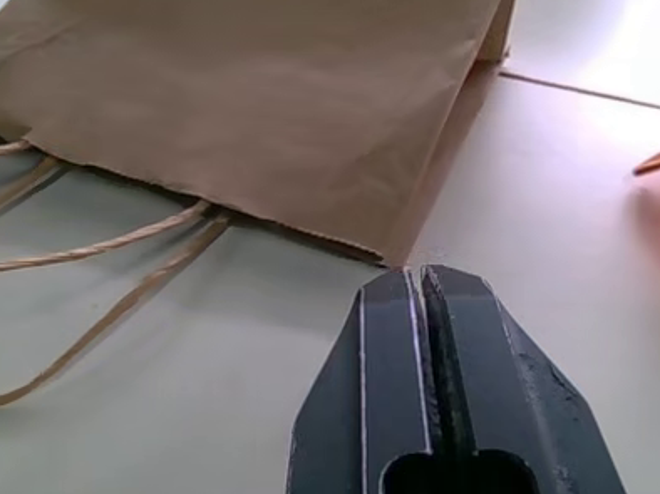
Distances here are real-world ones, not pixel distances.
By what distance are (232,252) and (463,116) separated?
0.112 meters

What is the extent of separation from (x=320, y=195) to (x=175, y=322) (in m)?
0.060

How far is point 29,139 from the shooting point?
0.240m

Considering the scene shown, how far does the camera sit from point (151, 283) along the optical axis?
19.6cm

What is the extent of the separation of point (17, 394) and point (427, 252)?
0.119 meters

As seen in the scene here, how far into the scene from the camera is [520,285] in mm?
195

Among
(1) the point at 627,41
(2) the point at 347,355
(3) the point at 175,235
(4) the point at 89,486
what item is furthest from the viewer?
(1) the point at 627,41

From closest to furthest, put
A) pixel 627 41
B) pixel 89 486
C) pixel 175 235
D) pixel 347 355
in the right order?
pixel 347 355, pixel 89 486, pixel 175 235, pixel 627 41

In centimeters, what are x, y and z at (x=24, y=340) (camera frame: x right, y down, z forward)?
(-8.3, 2.5, 18.1)

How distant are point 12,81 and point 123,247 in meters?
0.101

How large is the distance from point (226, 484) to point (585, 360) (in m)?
0.099

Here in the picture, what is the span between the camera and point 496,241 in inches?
8.17

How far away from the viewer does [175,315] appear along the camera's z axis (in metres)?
0.188

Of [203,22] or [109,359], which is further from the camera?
[203,22]

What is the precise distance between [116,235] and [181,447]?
0.266 ft

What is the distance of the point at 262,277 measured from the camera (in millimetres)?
198

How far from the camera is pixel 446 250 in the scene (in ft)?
0.666

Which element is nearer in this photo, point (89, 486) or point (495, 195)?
point (89, 486)

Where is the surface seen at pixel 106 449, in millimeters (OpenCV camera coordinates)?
(-53, 48, 159)

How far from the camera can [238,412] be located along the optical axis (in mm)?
166

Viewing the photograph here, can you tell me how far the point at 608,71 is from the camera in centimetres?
28.6

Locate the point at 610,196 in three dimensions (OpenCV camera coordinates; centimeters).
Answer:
(9.7, -1.7, 22.4)

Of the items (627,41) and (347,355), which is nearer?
(347,355)
